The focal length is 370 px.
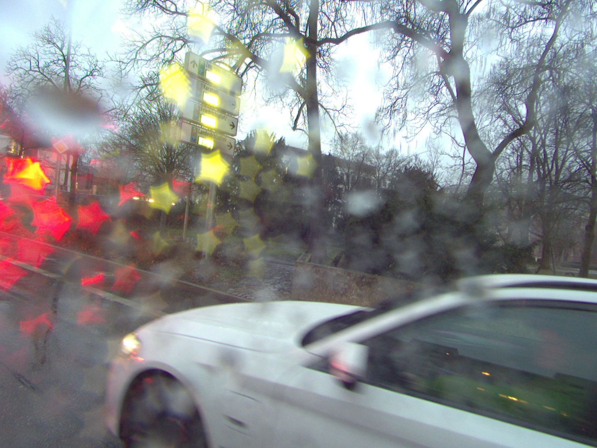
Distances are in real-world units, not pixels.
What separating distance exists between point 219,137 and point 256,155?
71.9ft

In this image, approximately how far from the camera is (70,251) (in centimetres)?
1110

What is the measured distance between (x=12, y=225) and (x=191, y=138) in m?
9.42

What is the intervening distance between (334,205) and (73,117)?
95.0ft

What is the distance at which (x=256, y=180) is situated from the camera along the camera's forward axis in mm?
32321

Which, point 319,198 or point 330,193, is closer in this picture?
point 319,198

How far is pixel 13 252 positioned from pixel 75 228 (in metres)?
7.15

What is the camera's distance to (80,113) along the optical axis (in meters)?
14.3

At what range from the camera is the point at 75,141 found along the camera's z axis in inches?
699

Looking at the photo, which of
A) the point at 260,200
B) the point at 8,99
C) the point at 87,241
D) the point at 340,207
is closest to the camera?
the point at 87,241

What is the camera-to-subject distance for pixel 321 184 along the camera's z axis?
18.4 meters

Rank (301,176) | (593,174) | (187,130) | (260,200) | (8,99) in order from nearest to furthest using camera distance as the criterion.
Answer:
(187,130) → (8,99) → (593,174) → (260,200) → (301,176)

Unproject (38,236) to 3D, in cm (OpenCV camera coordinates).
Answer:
(-921, 42, 1324)

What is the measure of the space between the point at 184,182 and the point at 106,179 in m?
23.6

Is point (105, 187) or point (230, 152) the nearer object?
point (230, 152)

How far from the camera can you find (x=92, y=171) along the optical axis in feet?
48.2

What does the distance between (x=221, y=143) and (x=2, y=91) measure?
8667 millimetres

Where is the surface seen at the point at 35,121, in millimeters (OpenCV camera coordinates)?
(-9519, -3564, 13601)

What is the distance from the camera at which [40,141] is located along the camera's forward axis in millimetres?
13781

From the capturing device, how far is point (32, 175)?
13.8 metres

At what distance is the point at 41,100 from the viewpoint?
13.6 meters

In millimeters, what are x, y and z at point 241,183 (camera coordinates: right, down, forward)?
(-4693, -3209, 30681)

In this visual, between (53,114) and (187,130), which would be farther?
(53,114)
